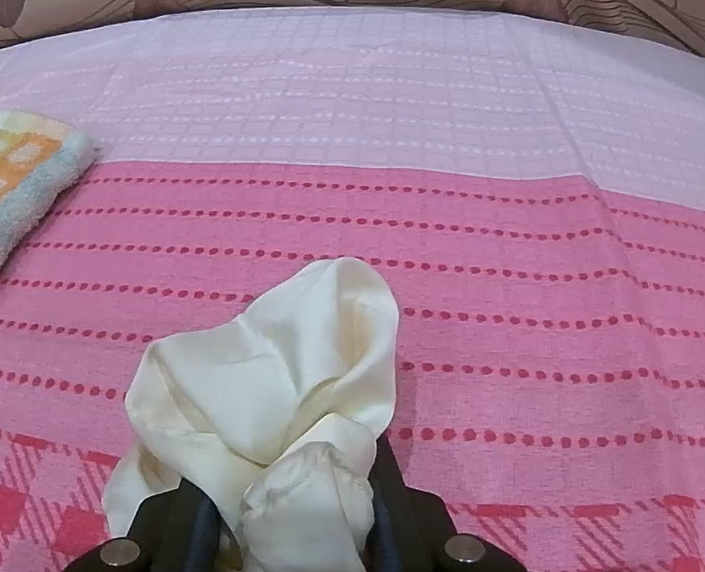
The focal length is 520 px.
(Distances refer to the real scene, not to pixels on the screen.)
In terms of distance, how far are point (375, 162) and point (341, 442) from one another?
0.143 meters

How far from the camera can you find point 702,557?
0.100 m

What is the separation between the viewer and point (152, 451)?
9.6cm

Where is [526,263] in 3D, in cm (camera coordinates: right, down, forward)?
(5.9, -0.8, 17.2)

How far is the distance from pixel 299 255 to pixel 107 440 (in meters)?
0.086

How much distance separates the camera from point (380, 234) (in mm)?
182

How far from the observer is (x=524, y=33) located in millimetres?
314

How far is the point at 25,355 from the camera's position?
144 millimetres

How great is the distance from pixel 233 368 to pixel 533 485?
8.0 cm

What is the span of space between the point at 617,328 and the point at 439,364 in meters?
0.062

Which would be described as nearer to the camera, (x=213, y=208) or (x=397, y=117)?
(x=213, y=208)

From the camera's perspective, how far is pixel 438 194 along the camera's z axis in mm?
197

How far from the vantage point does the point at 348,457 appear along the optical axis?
0.092 m

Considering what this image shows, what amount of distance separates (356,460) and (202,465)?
2.9 centimetres

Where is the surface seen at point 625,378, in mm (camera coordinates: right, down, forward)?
(82, 26, 140)

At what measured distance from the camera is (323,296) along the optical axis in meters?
0.102

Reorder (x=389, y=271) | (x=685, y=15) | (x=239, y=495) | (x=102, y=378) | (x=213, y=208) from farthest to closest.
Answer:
(x=685, y=15) → (x=213, y=208) → (x=389, y=271) → (x=102, y=378) → (x=239, y=495)

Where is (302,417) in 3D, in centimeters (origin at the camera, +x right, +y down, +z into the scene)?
(-0.9, 2.4, 9.5)

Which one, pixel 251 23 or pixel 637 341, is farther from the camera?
pixel 251 23

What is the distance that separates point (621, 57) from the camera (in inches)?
12.01

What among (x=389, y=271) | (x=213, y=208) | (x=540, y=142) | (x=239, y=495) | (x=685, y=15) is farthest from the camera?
(x=685, y=15)

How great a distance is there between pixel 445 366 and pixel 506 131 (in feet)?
0.445

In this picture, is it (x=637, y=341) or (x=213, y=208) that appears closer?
(x=637, y=341)
